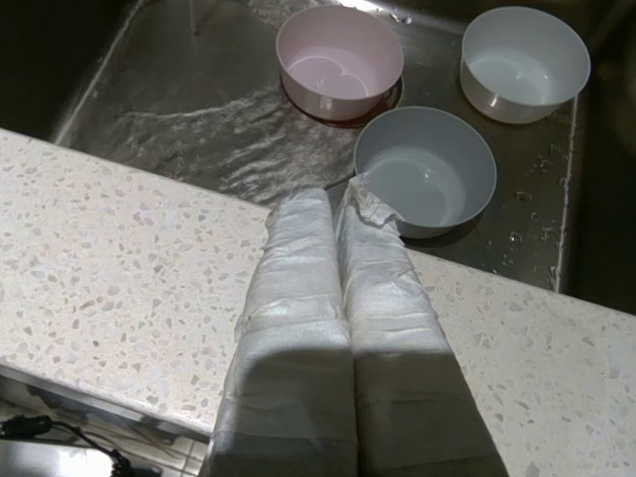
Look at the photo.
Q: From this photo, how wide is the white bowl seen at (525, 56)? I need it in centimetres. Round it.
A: ~11 centimetres.
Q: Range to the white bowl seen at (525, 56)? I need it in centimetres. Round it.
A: ~55 centimetres.
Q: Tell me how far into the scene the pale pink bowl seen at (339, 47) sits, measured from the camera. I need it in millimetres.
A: ~562 millimetres.
